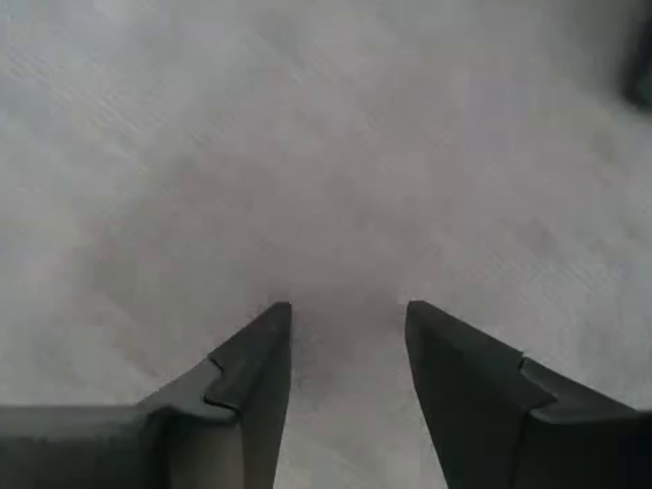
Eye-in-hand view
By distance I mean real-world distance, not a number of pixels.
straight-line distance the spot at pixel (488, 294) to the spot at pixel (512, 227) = 2 cm.
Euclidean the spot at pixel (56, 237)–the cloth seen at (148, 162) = 3 cm.
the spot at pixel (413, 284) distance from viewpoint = 12 cm.
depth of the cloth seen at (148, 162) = 12 cm.
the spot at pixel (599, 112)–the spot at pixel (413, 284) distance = 7 cm.
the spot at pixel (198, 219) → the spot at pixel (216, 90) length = 4 cm.
